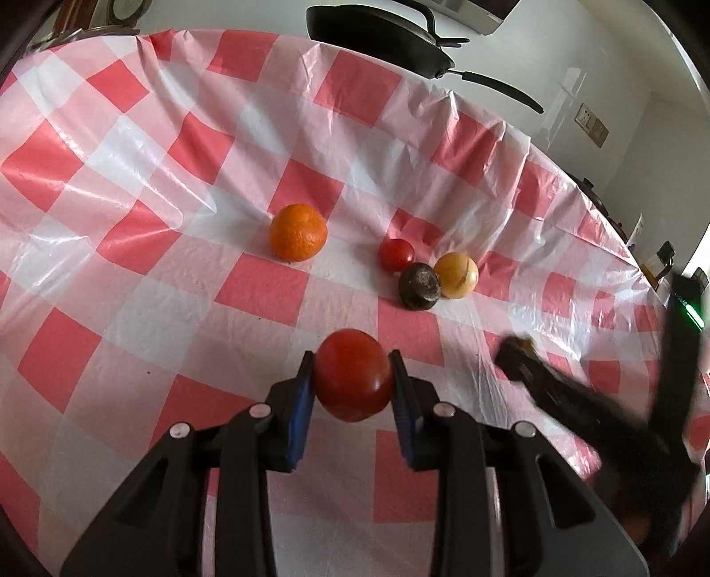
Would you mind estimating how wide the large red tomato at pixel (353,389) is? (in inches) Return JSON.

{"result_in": 1.3}

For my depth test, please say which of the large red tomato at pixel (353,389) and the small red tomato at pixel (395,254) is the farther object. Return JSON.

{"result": "small red tomato"}

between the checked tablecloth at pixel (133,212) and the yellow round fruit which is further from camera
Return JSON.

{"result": "yellow round fruit"}

